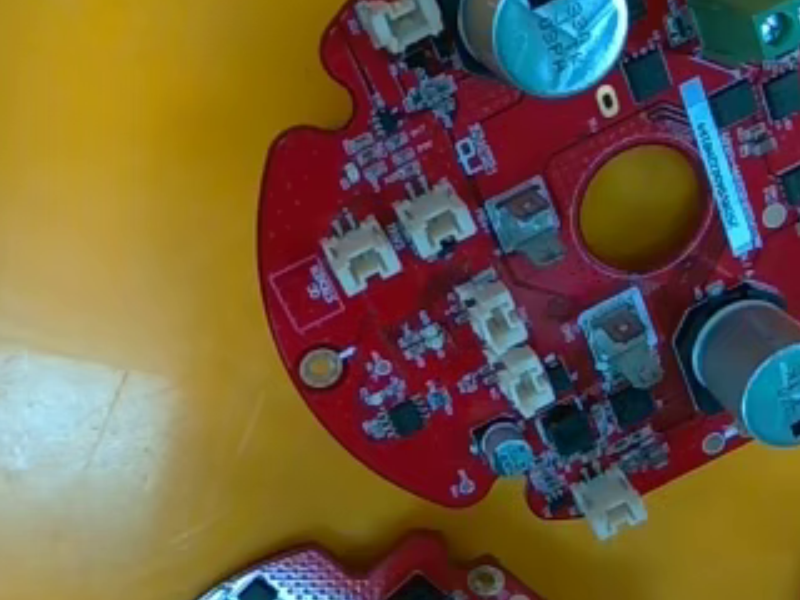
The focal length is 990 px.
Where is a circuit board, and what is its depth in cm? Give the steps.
Pixel: (793, 176)
Edge pixels: (340, 442), (701, 51)
Span in pixels = sqrt((701 - 340)**2 + (442 - 51)**2) = 532 px
Physical span ~ 7.3 cm
Distance from the camera = focal length * physical span / span in pixels = 990 * 7.3 / 532 = 13.6 cm
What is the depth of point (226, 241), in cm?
14.8
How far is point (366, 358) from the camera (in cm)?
13.8
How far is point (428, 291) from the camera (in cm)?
13.6
